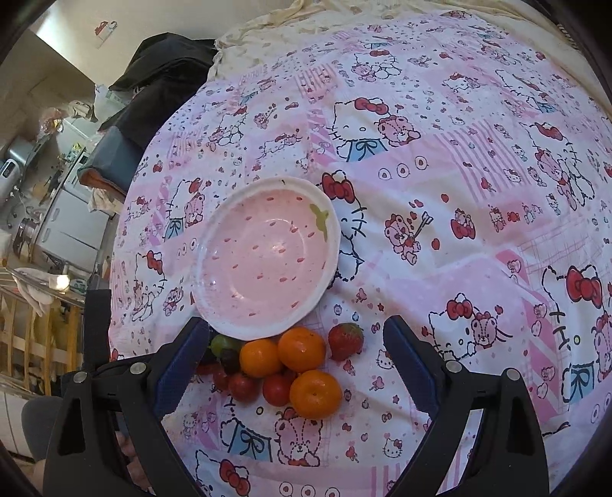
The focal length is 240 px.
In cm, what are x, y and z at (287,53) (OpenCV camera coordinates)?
(-2.9, -65.3, 56.2)

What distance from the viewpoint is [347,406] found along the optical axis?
168 millimetres

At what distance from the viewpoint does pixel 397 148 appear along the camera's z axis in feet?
0.772

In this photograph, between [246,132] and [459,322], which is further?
[246,132]

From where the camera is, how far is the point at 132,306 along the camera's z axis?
35.9 centimetres

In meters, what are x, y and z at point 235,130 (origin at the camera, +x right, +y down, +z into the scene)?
(-0.121, -0.247, 0.416)

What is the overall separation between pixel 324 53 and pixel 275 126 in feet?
0.955

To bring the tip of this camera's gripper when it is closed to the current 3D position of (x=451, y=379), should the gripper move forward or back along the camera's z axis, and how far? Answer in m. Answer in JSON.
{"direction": "back", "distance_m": 0.071}

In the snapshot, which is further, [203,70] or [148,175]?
[203,70]

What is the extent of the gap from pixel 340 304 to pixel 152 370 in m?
0.178

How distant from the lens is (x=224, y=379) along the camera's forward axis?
21.6 centimetres

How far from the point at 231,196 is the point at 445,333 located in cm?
29.7

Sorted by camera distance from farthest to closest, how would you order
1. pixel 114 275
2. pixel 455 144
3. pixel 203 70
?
pixel 203 70 → pixel 114 275 → pixel 455 144

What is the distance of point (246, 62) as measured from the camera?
685 mm

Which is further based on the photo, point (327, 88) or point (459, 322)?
point (327, 88)

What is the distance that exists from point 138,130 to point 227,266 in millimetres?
580

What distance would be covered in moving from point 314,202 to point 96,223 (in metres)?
2.807

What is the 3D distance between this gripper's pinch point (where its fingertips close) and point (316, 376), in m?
0.078

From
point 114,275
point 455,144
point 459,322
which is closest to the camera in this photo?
point 459,322

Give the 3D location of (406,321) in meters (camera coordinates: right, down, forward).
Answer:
(0.090, 0.055, 0.171)

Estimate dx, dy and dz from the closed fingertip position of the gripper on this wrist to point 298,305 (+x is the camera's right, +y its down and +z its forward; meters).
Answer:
(0.001, 0.014, 0.099)

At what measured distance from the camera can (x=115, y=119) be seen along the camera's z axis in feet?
1.600

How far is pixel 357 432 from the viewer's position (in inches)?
5.92

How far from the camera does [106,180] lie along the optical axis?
426mm

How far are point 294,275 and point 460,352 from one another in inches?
7.25

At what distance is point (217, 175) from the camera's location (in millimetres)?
372

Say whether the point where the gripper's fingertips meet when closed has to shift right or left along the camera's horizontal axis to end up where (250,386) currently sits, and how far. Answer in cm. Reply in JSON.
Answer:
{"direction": "left", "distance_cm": 4.5}
